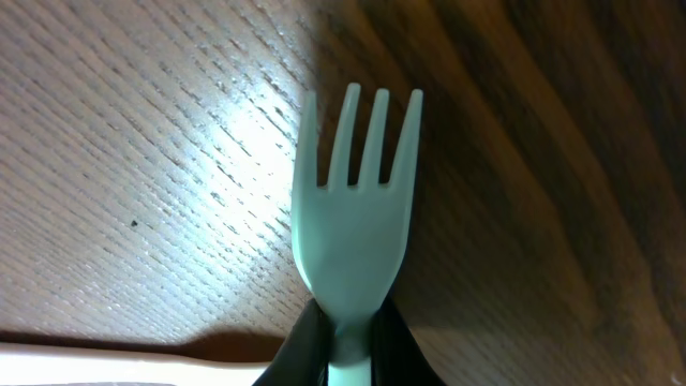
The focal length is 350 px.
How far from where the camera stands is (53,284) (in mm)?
104

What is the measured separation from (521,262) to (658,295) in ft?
0.118

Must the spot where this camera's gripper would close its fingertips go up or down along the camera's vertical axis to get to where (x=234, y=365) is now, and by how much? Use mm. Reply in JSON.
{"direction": "down", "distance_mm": 24}

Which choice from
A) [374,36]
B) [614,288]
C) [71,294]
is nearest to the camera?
[374,36]

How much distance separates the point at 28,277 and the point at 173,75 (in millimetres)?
86

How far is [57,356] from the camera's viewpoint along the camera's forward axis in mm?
124

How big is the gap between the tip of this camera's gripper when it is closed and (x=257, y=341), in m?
0.033

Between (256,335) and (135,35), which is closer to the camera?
(135,35)

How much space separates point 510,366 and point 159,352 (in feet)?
0.378

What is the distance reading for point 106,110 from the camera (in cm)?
7.2

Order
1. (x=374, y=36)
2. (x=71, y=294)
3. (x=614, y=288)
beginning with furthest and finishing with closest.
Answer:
1. (x=71, y=294)
2. (x=614, y=288)
3. (x=374, y=36)

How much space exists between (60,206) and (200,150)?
4.5cm

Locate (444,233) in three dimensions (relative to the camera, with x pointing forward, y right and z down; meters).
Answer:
(0.081, 0.023, 0.009)

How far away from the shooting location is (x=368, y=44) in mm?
61

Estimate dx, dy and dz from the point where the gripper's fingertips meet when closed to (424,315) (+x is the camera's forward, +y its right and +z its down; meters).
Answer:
(0.001, 0.023, 0.000)

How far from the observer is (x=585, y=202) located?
2.90 inches

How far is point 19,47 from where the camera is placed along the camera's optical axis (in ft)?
0.219

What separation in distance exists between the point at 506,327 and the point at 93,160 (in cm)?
11.3

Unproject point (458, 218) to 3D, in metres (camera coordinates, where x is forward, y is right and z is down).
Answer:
(0.078, 0.025, 0.006)

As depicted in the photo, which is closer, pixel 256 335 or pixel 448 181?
pixel 448 181

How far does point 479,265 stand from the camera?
85 mm

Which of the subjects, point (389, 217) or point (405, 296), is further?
point (405, 296)

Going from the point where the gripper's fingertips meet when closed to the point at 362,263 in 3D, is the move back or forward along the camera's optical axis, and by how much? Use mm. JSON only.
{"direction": "back", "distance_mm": 20}

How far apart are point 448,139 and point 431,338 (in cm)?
6.2

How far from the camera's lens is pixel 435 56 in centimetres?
6.1

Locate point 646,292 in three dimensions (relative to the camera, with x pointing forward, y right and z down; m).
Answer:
(0.085, 0.074, 0.024)

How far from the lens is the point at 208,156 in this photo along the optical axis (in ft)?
0.246
